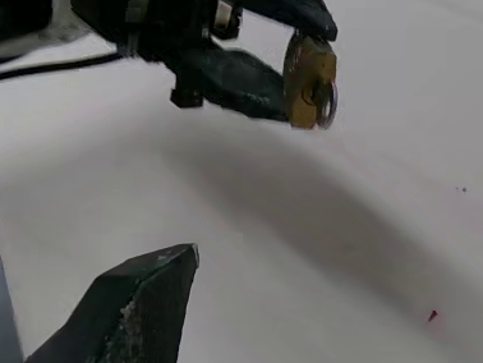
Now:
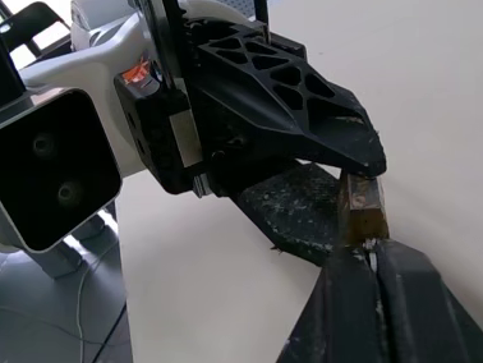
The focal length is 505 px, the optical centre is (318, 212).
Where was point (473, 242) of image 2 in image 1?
[337, 161]
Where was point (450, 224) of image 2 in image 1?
[318, 147]
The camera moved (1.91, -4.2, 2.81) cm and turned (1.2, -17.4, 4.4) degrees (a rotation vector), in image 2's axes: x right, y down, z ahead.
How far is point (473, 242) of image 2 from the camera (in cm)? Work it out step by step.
Match in image 1: (337, 161)
Lens distortion: small
Without the rotation = (337, 161) rotated by (-1.2, 17.4, -4.4) degrees = (493, 162)
Parallax in y = 162 - 242 = -80 px
Pixels from centre = 162 - 212 = -50 px
Depth = (focal length * move down - pixels from centre * move ahead) / parallax = (505 * (-4.2) - (-50) * 2.81) / (-80) = (-2121 - (-140.5)) / (-80) = -1980.5 / (-80) = 24.8 cm
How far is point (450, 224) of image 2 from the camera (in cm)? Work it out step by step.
Match in image 1: (318, 147)
Lens distortion: small
Without the rotation = (318, 147) rotated by (-1.2, 17.4, -4.4) degrees = (471, 149)
Parallax in y = 149 - 224 = -75 px
Pixels from centre = 149 - 212 = -63 px
Depth = (focal length * move down - pixels from centre * move ahead) / parallax = (505 * (-4.2) - (-63) * 2.81) / (-75) = (-2121 - (-177.03)) / (-75) = -1943.97 / (-75) = 25.9 cm
